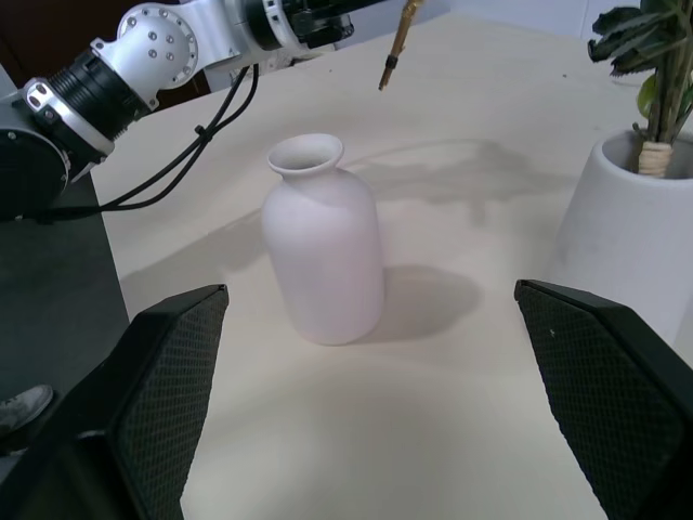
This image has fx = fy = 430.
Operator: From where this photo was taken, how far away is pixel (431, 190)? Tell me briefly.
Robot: In camera coordinates, pixel (431, 190) has a depth of 17.6 in.
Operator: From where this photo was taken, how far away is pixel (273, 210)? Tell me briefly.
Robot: In camera coordinates, pixel (273, 210) has a depth of 10.4 in.
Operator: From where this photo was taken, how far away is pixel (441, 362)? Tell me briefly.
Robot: In camera coordinates, pixel (441, 362) has a depth of 11.8 in.
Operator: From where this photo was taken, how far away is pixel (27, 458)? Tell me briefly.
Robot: In camera coordinates, pixel (27, 458) has a depth of 2.0 in.
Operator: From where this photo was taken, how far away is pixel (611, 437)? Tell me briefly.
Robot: In camera coordinates, pixel (611, 437) has a depth of 2.7 in.
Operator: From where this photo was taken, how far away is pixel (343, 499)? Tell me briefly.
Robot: In camera coordinates, pixel (343, 499) has a depth of 9.4 in.
